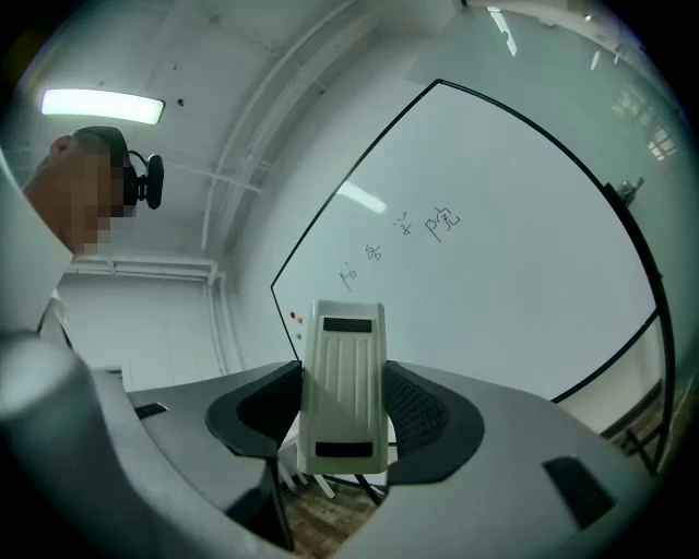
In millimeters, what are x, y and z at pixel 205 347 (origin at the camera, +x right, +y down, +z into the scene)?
(-1544, 749, 1384)

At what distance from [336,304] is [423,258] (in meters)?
0.338

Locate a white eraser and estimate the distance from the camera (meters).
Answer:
(344,383), 0.095 meters

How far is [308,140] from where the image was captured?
4.282 ft

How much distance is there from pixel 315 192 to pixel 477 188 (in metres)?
1.157

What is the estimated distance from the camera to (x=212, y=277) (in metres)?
1.726

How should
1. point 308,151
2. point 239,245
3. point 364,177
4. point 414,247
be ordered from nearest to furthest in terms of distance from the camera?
point 414,247
point 364,177
point 308,151
point 239,245

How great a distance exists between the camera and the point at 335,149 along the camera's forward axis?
1.089 meters

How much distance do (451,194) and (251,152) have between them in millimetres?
1754

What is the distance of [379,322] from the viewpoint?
10.7cm

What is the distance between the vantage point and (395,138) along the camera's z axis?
1.336 ft

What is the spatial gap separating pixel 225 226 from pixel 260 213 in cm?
62.9

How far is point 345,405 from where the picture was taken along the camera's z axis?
0.091 m

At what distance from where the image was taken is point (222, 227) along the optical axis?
6.142 ft

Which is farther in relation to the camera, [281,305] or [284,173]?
[284,173]

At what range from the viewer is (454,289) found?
33.7 centimetres

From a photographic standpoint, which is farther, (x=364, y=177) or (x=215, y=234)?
(x=215, y=234)

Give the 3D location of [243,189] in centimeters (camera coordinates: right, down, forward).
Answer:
(-127.6, -107.7, 165.9)
